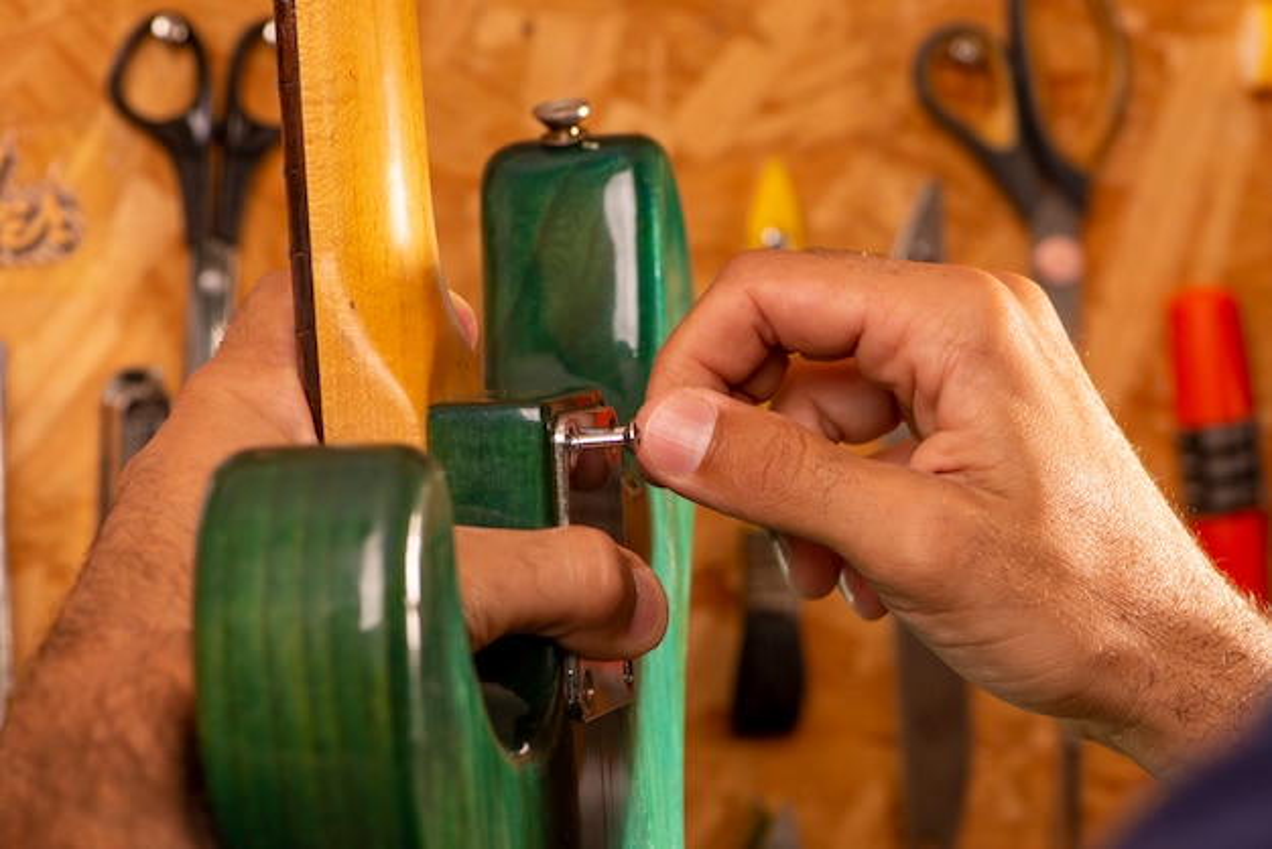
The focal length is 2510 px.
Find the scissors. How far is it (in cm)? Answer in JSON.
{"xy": [200, 167], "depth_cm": 89.6}
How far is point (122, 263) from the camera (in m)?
0.91
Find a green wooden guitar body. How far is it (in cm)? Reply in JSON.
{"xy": [385, 588], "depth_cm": 38.9}
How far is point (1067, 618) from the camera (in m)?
0.53
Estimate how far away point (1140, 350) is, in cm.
99.9
